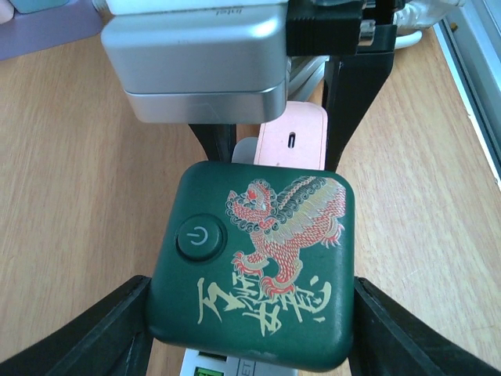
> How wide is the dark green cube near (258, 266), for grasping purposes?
roughly 2.1 in
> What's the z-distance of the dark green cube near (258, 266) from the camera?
roughly 3.2 in
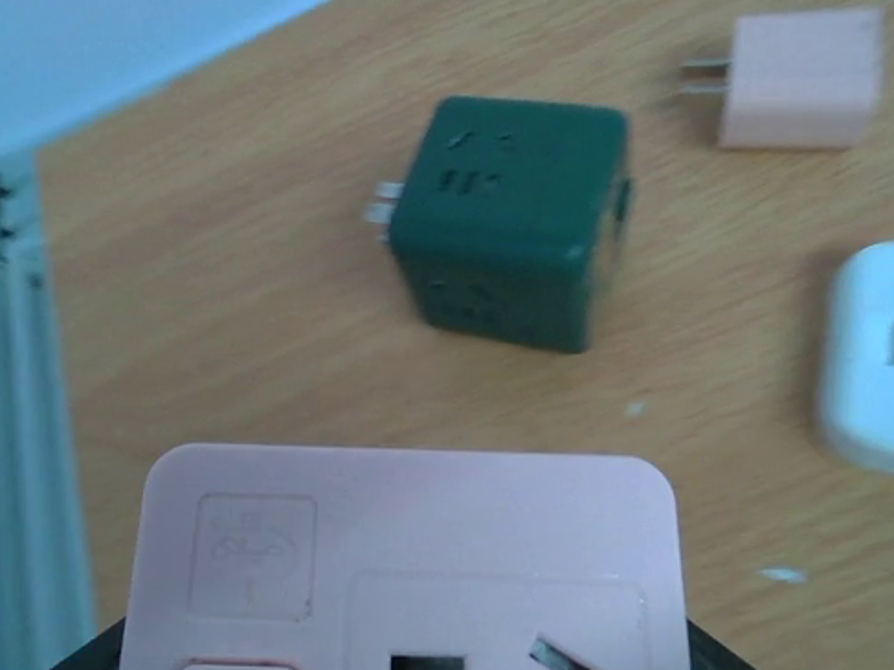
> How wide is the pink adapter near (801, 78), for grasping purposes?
roughly 1.7 in
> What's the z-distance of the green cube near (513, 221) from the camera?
roughly 7.4 in
